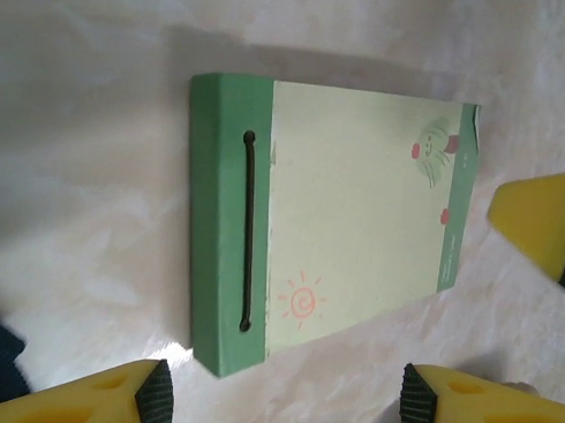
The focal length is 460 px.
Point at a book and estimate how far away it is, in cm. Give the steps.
Location: (331, 191)
Edge pixels: (334, 88), (334, 332)
Size in pixels = 332 - 88 = 244 px
Real size ≈ 9.0 cm
Distance from the camera = focal length · real size / size in pixels = 460 · 9.0 / 244 = 17.0 cm
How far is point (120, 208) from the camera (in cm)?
12.9
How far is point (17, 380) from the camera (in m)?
0.107
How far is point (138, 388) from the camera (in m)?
0.076
